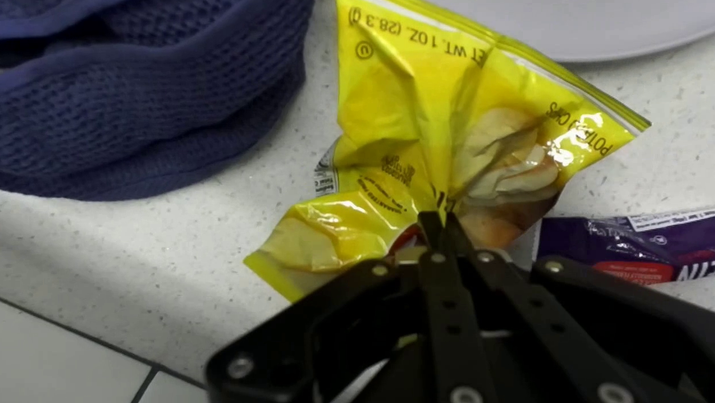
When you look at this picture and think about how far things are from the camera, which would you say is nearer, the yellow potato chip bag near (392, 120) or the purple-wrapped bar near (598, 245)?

yellow potato chip bag

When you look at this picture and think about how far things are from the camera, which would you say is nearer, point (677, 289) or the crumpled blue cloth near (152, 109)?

crumpled blue cloth near (152, 109)

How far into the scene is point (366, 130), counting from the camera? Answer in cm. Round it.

16

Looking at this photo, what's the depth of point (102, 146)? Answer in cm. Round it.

19

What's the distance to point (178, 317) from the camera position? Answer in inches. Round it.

11

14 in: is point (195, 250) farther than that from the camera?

Nope

